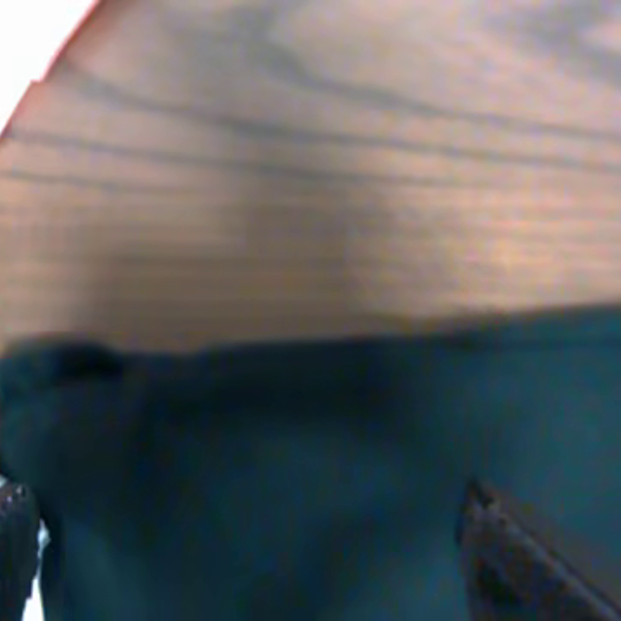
### In a straight line, how far is the black cloth located at (x=245, y=473) from the fingertips in meters?
0.071m.

